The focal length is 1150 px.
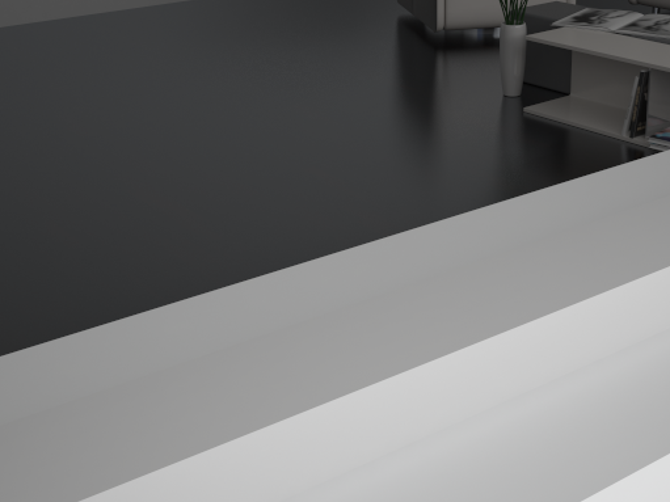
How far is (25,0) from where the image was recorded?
20.9ft

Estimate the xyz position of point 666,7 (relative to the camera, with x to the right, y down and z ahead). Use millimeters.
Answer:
(1801, -1318, 6101)

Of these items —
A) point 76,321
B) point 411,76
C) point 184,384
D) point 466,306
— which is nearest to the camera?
point 184,384

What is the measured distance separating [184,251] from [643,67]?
2.05 metres

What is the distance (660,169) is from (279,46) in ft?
14.9

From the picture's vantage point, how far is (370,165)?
4.05m

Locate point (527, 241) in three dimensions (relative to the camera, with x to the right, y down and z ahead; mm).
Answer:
(198, -10, 1186)

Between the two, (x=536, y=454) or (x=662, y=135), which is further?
(x=662, y=135)

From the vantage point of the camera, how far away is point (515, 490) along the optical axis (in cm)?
80

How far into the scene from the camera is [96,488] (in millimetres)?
714

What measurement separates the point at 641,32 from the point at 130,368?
386 cm

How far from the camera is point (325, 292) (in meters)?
1.09

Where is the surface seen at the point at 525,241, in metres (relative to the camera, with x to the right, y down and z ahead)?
(0.20, -0.01, 1.19)

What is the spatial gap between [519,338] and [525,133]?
3550 millimetres

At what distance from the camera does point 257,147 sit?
428cm

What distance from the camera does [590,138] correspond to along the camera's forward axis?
4.28 m

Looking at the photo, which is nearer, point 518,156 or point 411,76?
point 518,156

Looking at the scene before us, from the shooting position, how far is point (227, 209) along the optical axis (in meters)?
3.71

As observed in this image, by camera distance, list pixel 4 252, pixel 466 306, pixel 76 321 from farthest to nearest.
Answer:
1. pixel 4 252
2. pixel 76 321
3. pixel 466 306

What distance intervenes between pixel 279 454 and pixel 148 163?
136 inches

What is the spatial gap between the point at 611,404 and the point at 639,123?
3.47m

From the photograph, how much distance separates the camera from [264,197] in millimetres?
3798

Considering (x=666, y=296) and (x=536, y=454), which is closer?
(x=536, y=454)
